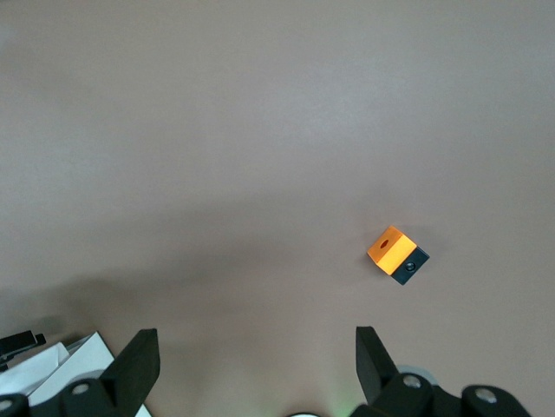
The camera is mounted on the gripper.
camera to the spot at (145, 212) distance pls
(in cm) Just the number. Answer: 65.6
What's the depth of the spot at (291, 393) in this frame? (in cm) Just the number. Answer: 72.7
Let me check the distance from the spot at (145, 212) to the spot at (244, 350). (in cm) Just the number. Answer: 35.2
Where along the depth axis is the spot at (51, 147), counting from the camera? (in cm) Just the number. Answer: 63.6
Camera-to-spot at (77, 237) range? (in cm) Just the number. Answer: 66.7
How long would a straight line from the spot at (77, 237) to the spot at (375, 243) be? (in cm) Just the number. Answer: 59.2
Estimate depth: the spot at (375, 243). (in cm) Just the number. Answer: 65.6
